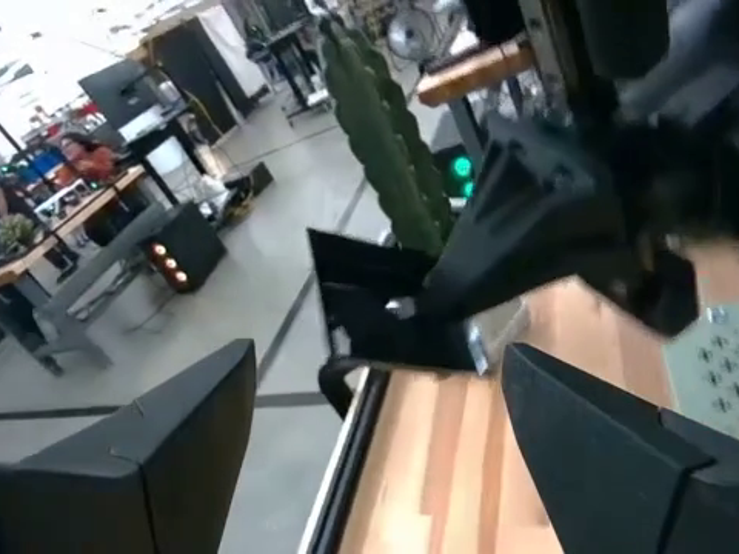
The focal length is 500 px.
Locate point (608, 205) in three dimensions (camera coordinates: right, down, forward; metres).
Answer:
(0.082, -0.024, 0.175)

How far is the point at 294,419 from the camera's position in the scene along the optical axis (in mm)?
2029

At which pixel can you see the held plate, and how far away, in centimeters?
(368, 271), 18.2 centimeters

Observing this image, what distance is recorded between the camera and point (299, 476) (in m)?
1.779

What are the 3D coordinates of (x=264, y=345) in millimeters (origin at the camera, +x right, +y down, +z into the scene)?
(-540, 350, 2514)

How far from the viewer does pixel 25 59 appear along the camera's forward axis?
3526mm

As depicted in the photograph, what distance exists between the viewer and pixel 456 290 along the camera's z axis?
189 mm

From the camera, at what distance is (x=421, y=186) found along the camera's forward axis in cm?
48.2

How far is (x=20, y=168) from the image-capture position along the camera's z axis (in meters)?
3.143

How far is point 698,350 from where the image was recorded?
0.450m

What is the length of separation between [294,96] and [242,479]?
4.121 meters

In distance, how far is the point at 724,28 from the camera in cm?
17.9

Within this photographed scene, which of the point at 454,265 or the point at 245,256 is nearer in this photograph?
the point at 454,265

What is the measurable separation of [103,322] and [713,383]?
370.6 centimetres

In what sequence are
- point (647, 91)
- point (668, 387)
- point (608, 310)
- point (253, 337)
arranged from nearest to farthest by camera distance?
1. point (647, 91)
2. point (668, 387)
3. point (608, 310)
4. point (253, 337)

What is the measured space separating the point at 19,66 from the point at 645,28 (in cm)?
453.2

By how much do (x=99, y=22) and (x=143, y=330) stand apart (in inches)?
99.49
